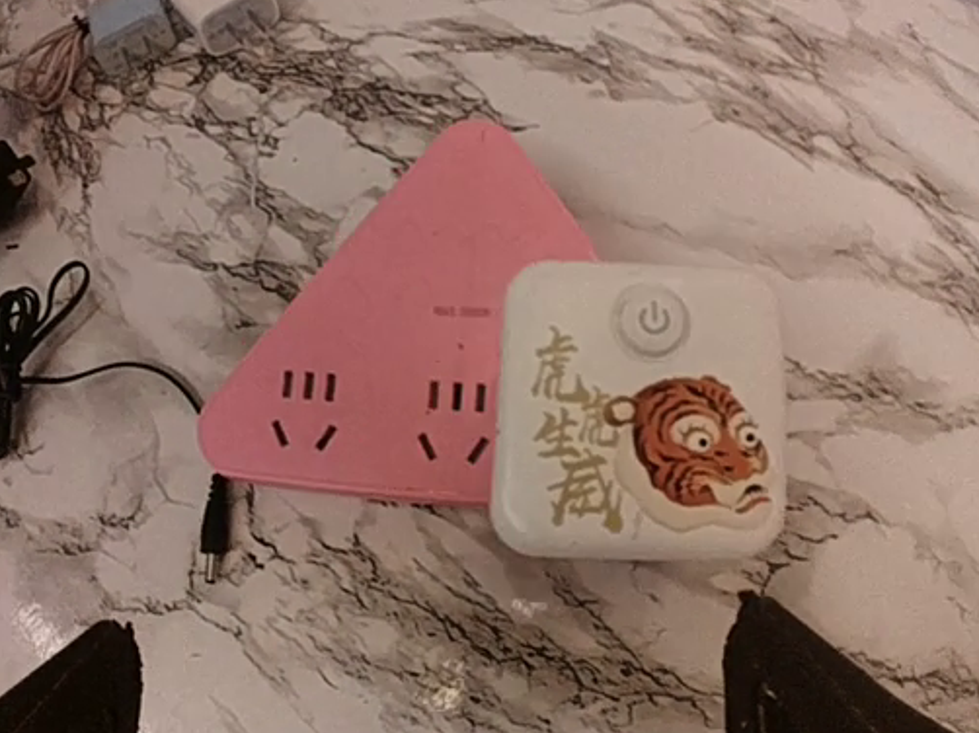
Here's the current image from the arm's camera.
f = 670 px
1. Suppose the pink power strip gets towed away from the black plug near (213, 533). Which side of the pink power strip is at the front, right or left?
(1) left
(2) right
2
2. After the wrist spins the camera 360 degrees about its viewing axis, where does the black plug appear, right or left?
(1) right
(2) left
2
